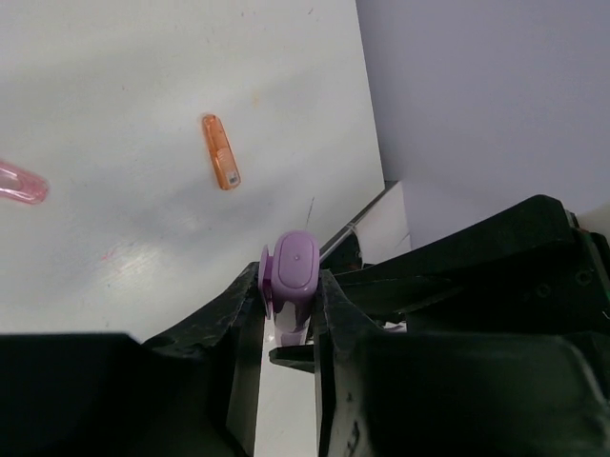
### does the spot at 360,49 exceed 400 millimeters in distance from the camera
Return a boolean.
True

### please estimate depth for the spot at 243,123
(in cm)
45.3 centimeters.

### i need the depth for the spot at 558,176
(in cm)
59.5 centimeters.

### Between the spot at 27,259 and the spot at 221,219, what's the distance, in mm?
196 millimeters.

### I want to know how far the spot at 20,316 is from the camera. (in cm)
30.1 centimeters.

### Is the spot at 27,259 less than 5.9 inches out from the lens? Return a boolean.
False

